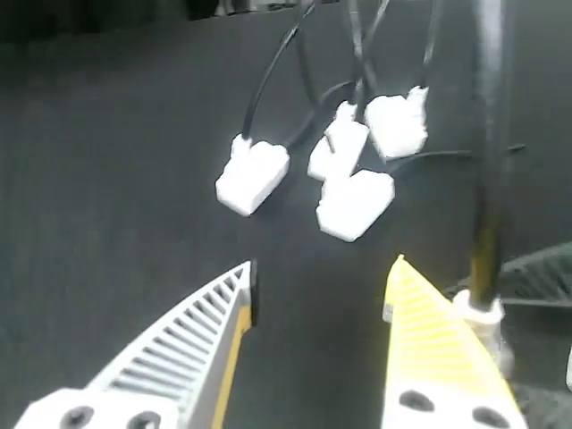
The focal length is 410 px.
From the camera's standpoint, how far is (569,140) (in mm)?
352

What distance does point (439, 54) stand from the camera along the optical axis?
0.410 meters

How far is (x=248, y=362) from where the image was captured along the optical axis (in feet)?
0.773

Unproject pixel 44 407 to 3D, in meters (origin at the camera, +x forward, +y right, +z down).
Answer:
(0.071, -0.041, 0.035)

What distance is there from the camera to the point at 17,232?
0.907ft

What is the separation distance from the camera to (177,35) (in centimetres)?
40.6

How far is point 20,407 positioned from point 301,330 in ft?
0.523

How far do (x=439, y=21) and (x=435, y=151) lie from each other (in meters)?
0.197

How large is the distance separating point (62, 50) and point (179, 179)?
7.84 inches

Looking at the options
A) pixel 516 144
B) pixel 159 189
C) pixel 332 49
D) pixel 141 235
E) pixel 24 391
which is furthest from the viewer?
pixel 332 49

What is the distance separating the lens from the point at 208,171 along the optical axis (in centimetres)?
31.2

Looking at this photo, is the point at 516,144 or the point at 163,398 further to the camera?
the point at 516,144

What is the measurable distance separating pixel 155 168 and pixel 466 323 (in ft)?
0.857

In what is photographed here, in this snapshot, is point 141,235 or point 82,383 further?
point 141,235

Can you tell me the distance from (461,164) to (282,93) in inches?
6.38

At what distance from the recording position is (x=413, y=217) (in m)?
0.296

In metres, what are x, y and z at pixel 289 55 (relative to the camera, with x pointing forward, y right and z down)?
(0.395, 0.012, -0.149)

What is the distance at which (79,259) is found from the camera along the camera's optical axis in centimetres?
26.7

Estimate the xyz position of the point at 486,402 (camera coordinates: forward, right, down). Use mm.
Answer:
(72, 37, 34)

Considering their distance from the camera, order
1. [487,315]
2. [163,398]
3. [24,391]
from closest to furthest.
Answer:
[163,398]
[487,315]
[24,391]

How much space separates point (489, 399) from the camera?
0.072m

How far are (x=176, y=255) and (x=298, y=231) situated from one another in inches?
3.33

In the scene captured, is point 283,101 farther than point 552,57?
No
